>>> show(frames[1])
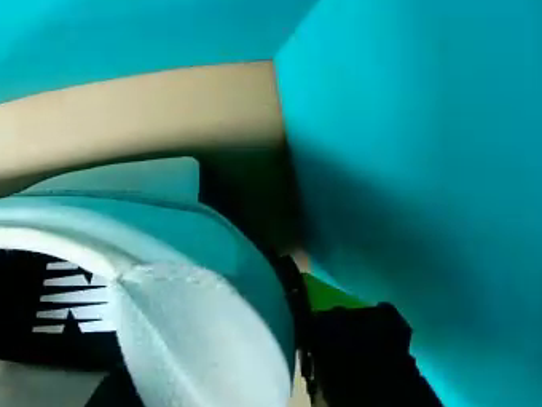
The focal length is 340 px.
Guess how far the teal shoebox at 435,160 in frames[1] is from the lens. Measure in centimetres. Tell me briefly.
It's about 6.9 centimetres away.

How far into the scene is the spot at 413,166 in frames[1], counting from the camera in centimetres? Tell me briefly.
Close to 7.8 centimetres.

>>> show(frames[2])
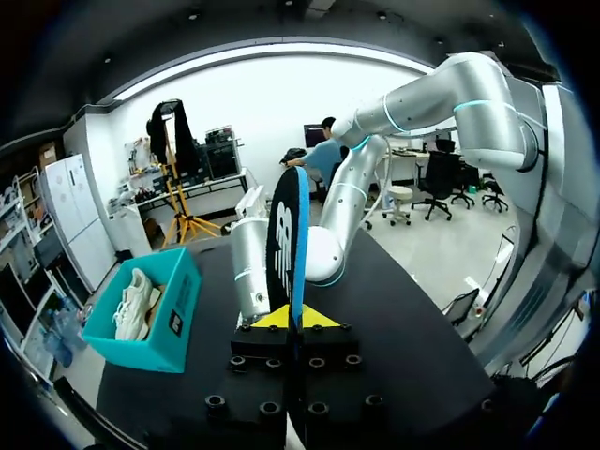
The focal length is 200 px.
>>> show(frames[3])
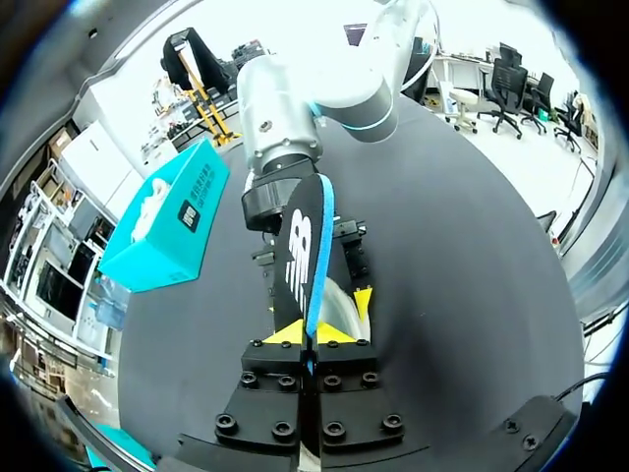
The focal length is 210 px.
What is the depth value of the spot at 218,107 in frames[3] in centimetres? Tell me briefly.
Its depth is about 194.7 centimetres.

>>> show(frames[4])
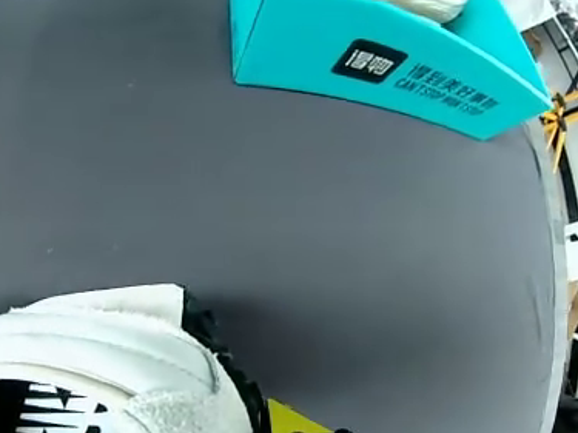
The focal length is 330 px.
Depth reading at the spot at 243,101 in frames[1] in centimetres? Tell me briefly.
Estimated at 14.8 centimetres.

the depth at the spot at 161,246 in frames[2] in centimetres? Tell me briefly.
Looks like 249.5 centimetres.

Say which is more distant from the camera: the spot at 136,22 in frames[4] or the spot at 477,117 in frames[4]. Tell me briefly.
The spot at 477,117 in frames[4] sits farther back.

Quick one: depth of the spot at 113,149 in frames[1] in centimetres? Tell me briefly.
About 13.5 centimetres from the camera.

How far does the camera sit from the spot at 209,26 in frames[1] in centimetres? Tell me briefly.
Close to 10.1 centimetres.

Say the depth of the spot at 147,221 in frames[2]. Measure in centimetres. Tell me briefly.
It's roughly 251.9 centimetres from the lens.

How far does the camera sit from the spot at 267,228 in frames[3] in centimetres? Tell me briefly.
That's 18.9 centimetres.

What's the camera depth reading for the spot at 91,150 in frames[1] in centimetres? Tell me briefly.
13.2 centimetres, roughly.

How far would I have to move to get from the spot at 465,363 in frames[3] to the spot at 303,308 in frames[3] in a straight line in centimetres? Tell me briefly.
Approximately 21.5 centimetres.

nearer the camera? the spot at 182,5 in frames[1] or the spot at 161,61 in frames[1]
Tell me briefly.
the spot at 182,5 in frames[1]

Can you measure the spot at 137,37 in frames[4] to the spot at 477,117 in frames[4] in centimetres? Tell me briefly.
Around 40.2 centimetres.

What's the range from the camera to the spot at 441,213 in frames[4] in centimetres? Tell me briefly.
35.4 centimetres from the camera.

